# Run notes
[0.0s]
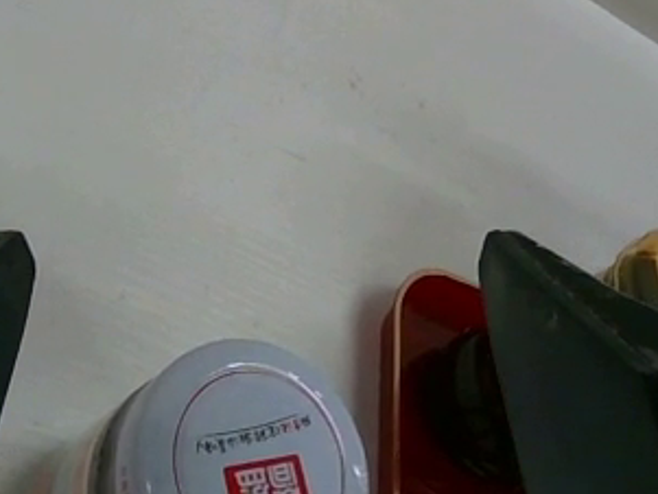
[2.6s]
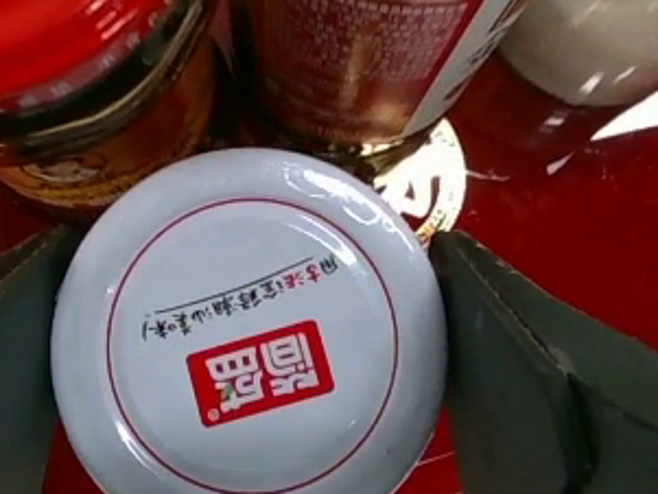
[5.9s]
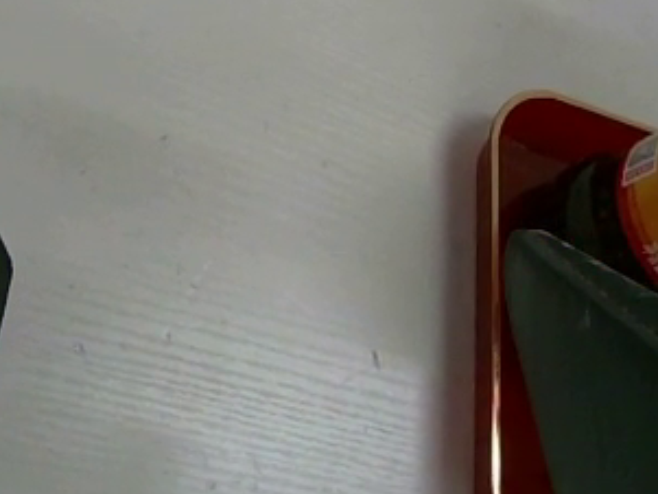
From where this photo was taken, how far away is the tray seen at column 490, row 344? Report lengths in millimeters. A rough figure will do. 268 mm
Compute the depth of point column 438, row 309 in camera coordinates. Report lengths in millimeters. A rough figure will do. 283 mm
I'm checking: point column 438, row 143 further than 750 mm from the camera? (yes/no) no
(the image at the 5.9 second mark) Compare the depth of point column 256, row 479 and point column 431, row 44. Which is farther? point column 431, row 44
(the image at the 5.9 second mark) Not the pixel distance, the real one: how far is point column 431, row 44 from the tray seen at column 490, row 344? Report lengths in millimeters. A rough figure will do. 118 mm
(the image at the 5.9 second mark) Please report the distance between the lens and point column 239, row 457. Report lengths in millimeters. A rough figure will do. 240 mm
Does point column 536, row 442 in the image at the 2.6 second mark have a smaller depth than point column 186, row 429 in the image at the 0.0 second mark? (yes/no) yes
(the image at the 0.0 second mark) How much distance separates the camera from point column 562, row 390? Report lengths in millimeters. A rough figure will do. 113 mm
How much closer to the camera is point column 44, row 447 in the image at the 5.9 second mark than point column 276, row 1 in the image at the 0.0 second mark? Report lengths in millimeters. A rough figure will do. 208 mm
